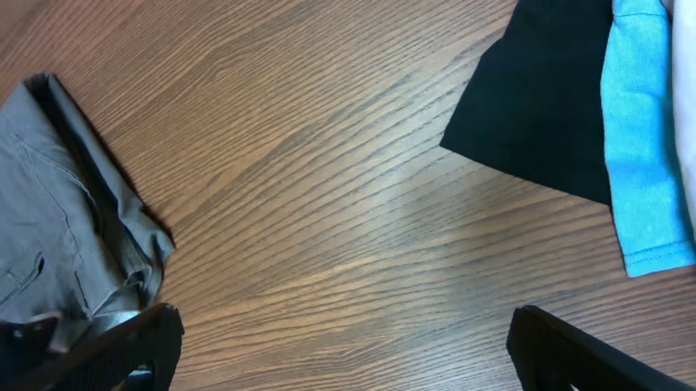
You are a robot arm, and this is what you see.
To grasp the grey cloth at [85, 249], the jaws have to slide left.
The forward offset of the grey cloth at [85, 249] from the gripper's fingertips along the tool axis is 24 centimeters.
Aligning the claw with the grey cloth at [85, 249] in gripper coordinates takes 28 centimeters left and 14 centimeters down.
